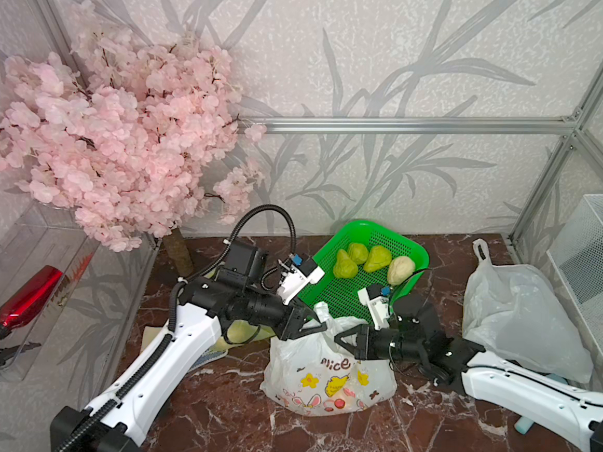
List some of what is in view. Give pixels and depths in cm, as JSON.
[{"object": "pink cherry blossom tree", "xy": [133, 139], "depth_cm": 73.2}, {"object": "white plastic bag", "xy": [519, 306], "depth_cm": 98.1}, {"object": "green pear with stem", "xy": [344, 268], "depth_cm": 107.1}]
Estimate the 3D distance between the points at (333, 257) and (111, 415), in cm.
77.0
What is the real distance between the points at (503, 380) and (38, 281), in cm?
77.0
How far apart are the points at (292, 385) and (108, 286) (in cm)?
61.7
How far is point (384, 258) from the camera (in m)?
1.10
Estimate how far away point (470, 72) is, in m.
0.89
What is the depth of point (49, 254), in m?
0.77
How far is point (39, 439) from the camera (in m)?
0.78
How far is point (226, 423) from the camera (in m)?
0.86
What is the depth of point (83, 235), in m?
0.73
